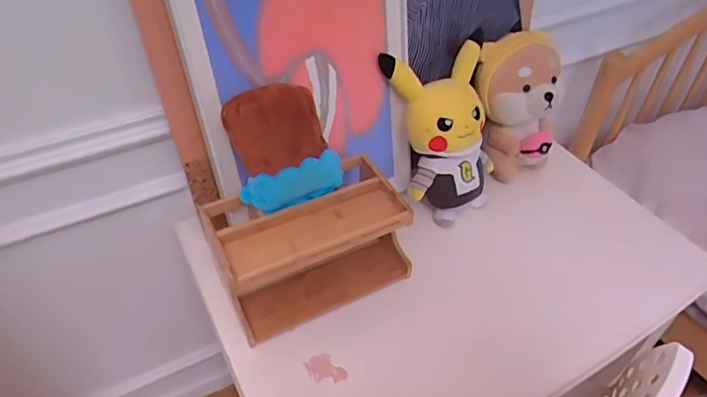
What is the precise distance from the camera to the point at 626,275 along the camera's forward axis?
42.60 inches

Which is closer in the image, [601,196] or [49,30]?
[49,30]

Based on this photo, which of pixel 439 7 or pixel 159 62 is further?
pixel 439 7

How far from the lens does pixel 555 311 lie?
1.108m

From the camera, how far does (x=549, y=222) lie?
1.131 metres

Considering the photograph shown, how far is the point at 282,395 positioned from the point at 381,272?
0.292 m

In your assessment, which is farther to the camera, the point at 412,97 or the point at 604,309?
the point at 604,309

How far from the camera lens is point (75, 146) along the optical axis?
919 mm

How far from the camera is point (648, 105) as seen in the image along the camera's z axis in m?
1.816

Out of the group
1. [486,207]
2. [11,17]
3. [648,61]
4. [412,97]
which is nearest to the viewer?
[11,17]

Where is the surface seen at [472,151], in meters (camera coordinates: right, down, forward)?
(0.227, -0.089, 0.976)

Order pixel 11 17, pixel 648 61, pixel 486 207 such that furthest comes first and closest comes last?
pixel 648 61
pixel 486 207
pixel 11 17

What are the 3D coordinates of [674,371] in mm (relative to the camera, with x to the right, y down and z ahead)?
(512, 276, 819)

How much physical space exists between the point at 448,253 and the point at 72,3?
0.790 metres

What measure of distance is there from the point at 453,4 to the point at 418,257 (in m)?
0.565

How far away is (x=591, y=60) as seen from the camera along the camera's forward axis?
4.670 feet

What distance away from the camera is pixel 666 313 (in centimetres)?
104.5

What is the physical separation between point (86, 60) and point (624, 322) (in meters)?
1.118

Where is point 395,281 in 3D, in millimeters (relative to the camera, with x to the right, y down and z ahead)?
(79, 155, 965)

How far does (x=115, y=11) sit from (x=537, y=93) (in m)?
0.763

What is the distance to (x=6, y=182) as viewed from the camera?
36.59 inches

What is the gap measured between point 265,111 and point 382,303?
0.403m

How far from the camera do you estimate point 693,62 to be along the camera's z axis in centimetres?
169.7
